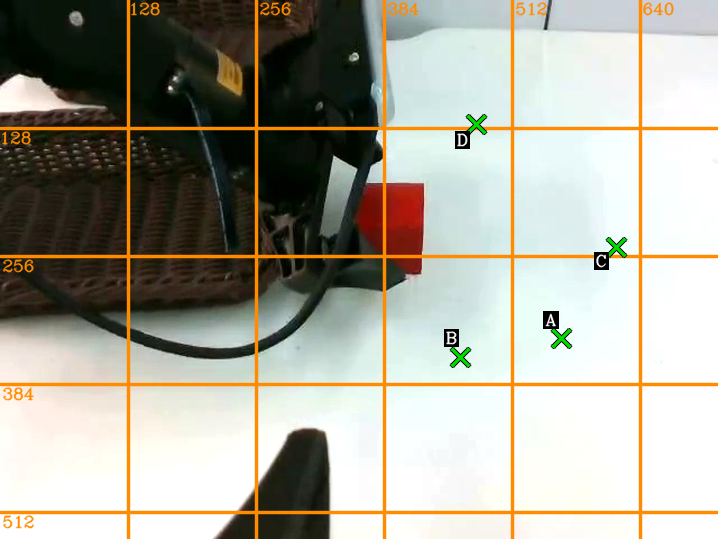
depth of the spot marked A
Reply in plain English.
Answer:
The depth of the spot marked A is 18.4 inches.
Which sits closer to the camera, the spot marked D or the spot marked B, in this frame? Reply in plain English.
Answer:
Of the spot marked D and the spot marked B, the shallower in depth is the spot marked B.
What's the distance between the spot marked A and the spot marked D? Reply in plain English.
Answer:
Measured point to point, the spot marked A and the spot marked D are 9.7 inches apart.
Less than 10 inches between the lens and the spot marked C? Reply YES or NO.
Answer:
NO
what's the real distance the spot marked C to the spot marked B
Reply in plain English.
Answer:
Measured in 3D, the distance from the spot marked C to the spot marked B is 6.3 inches.
